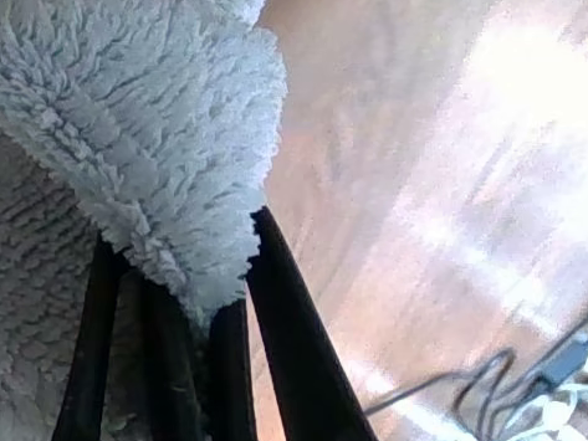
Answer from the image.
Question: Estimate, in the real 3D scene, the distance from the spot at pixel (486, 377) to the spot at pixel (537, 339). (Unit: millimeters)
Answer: 117 mm

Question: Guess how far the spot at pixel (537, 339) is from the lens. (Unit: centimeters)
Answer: 116.3 cm

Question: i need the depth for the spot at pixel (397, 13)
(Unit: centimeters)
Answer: 46.2 cm

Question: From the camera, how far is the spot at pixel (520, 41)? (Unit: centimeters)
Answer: 59.2 cm

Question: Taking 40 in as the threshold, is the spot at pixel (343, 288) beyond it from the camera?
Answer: no

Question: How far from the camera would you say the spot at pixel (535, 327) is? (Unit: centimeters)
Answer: 111.5 cm

